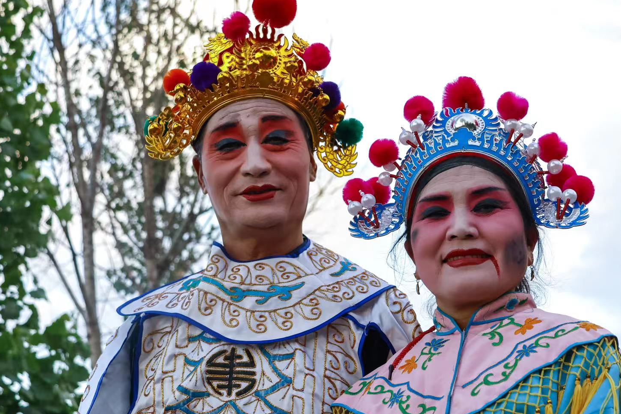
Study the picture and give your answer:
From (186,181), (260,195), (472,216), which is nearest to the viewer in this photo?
(472,216)

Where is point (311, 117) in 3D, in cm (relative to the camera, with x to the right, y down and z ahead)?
(0, -32, 332)

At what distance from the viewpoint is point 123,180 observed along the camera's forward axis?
964 centimetres

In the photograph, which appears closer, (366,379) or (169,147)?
(366,379)

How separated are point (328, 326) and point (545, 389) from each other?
0.90m

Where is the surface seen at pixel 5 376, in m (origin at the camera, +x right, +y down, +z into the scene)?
(-1.55, 0.86, 4.68)

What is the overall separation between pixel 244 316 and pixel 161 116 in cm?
90

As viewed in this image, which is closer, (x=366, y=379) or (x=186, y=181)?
(x=366, y=379)

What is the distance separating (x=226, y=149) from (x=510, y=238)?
107 centimetres

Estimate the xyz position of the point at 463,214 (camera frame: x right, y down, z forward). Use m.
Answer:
(0.43, 0.02, 2.60)

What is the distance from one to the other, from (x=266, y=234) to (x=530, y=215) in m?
0.90

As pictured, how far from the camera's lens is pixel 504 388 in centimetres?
230

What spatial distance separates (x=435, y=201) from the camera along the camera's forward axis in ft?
8.71

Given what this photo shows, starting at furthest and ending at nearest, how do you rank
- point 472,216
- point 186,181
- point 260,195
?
1. point 186,181
2. point 260,195
3. point 472,216

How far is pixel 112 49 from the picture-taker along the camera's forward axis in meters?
8.74

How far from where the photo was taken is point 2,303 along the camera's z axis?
4.94 meters

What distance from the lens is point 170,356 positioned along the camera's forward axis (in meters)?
2.96

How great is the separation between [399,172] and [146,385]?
1055mm

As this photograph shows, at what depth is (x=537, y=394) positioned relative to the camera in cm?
227

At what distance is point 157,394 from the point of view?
2906 mm

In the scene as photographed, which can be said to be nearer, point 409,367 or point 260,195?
point 409,367

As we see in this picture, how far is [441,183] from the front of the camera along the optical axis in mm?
2663

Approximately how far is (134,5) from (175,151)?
5849 mm
